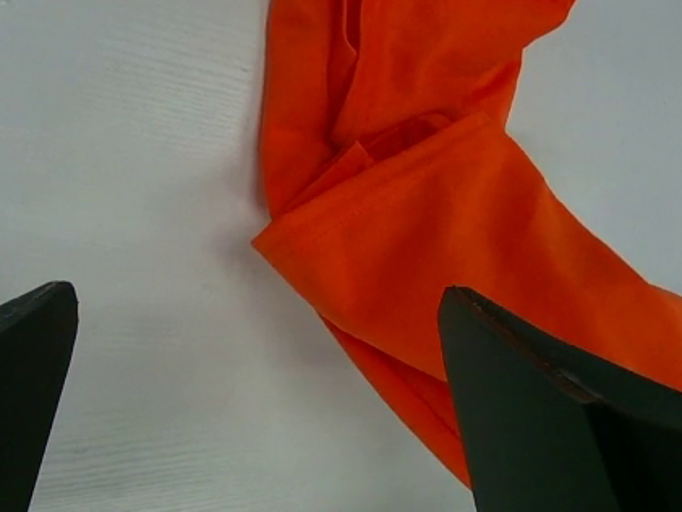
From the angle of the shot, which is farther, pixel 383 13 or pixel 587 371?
pixel 383 13

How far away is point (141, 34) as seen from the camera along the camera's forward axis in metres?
0.248

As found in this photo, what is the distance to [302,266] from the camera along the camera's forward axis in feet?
0.844

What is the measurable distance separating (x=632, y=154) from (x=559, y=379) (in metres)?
0.441

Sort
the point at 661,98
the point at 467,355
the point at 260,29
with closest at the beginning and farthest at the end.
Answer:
the point at 467,355, the point at 260,29, the point at 661,98

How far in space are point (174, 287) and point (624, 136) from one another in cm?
35.0

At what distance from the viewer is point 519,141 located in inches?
15.92

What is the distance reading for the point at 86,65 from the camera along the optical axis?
23.9 centimetres

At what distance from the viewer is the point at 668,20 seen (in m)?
0.467

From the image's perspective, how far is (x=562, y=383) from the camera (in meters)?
0.092

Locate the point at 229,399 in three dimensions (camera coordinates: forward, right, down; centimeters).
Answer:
(32.3, -5.7, 7.3)

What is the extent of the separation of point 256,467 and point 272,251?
14.5cm

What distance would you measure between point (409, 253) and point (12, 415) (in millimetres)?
183

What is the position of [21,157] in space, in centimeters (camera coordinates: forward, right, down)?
(23.3, -12.4, -3.8)

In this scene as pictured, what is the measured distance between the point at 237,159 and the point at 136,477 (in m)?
0.160

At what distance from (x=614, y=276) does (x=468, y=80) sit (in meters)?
0.123

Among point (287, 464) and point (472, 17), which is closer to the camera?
point (472, 17)

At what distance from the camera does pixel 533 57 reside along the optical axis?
393 millimetres

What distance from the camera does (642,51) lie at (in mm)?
458

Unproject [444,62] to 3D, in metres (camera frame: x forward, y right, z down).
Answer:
(0.305, 0.049, -0.093)

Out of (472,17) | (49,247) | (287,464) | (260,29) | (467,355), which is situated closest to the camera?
(467,355)

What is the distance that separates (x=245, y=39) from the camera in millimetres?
277
